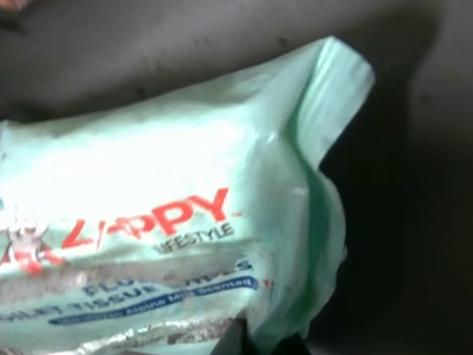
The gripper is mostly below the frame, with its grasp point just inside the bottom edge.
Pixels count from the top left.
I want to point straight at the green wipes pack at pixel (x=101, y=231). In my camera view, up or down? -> Up
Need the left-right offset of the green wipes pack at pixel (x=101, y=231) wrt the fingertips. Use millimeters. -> Left by 34 mm
